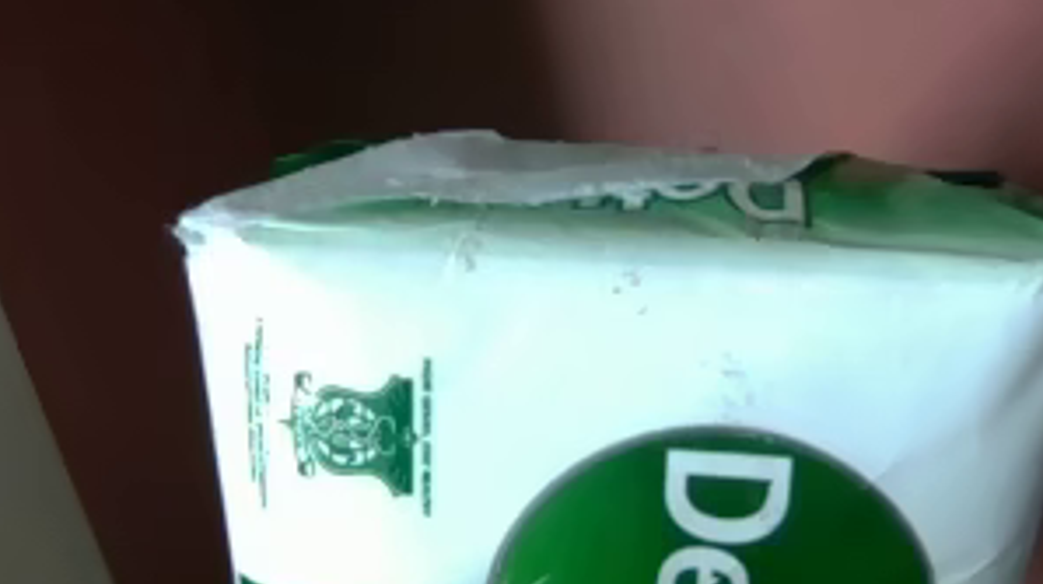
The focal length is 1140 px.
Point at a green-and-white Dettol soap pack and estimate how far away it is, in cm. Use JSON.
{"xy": [642, 393], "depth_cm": 6.3}
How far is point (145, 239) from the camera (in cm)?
13.1
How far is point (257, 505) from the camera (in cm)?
7.0
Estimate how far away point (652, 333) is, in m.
0.062
